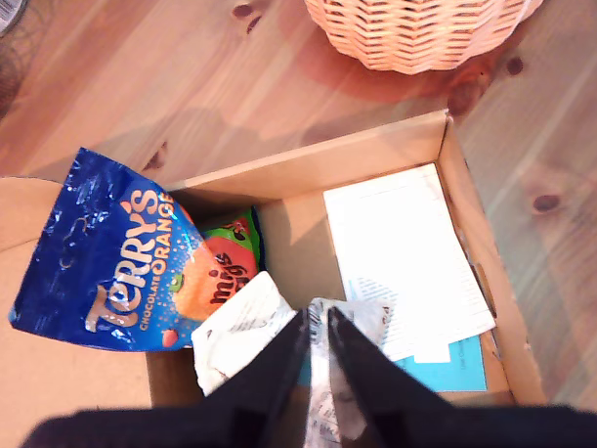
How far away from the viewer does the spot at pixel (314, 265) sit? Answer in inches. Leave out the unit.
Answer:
12.2
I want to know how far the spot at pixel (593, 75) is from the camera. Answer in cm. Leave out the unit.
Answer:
30.5
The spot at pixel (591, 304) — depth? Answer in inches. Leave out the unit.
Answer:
10.7
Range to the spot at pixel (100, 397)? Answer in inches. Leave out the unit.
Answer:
10.5
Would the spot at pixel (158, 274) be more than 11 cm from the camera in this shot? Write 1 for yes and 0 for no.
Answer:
1
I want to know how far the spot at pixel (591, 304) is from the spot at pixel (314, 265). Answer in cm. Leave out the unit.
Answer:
17.5
